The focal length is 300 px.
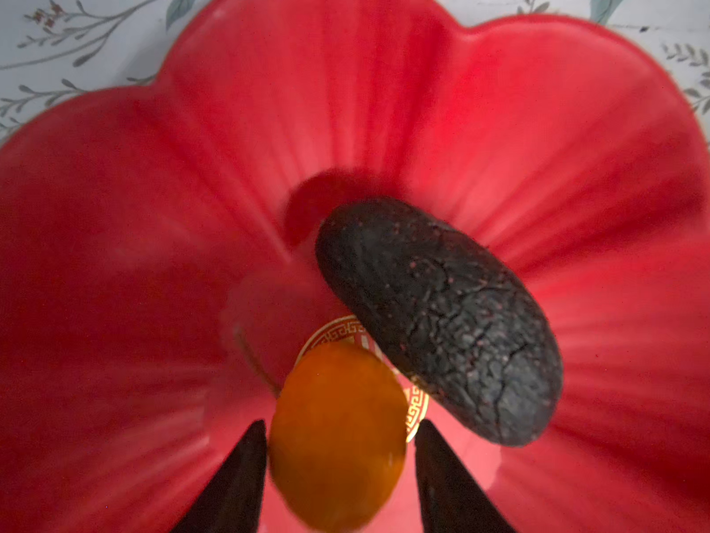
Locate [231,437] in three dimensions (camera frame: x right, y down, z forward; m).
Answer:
(-0.053, 0.068, 0.125)

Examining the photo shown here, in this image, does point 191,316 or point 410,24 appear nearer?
point 410,24

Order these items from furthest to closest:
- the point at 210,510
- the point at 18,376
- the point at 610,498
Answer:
the point at 610,498, the point at 18,376, the point at 210,510

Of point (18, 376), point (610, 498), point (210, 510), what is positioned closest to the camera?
point (210, 510)

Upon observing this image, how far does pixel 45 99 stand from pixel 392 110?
0.491 feet

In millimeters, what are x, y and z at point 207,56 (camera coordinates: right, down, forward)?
(-41, -54, 81)

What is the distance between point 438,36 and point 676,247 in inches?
3.67

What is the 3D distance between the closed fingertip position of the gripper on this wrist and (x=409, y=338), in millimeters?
38

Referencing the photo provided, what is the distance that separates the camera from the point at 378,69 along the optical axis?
94 mm

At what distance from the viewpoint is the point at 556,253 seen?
117mm

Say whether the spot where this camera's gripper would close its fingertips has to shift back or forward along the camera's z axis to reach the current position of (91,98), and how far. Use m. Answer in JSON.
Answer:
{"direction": "back", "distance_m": 0.018}

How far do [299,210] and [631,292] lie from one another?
122 mm

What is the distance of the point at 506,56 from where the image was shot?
8.9cm

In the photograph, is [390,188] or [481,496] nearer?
[481,496]

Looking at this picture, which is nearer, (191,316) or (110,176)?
(110,176)

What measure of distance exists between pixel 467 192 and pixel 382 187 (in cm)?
3.3

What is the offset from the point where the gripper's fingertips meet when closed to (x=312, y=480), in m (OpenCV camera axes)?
(-0.006, 0.004, -0.013)

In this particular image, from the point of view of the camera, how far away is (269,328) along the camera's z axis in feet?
0.416

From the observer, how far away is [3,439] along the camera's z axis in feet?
0.271

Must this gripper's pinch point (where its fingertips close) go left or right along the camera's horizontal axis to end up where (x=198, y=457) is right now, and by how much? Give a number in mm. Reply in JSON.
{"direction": "left", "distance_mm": 60}

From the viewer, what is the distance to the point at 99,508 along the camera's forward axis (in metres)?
0.099

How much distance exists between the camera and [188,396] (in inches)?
4.77

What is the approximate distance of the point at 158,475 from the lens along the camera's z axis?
0.368ft

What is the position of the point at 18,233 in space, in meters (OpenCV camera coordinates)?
(-0.095, -0.009, 0.079)

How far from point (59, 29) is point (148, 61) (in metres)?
0.040

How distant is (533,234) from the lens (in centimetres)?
12.0

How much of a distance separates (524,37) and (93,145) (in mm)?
125
